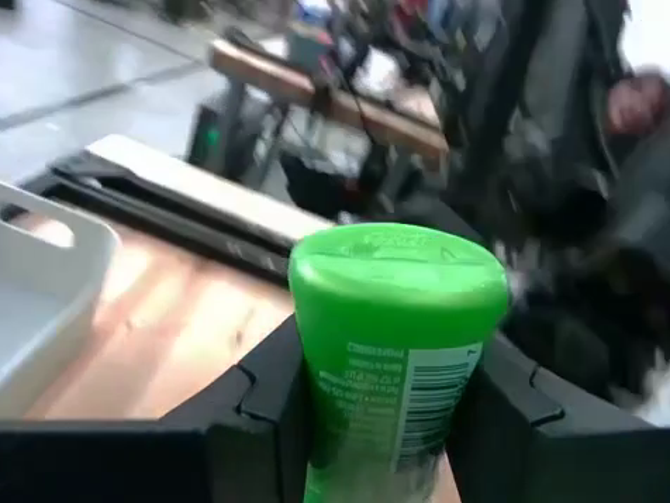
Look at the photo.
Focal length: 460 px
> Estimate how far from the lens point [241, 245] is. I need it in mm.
About 482 mm
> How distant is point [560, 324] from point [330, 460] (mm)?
About 154 mm
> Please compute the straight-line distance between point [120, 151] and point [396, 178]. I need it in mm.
About 1076 mm
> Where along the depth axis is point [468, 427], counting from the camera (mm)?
About 79 mm
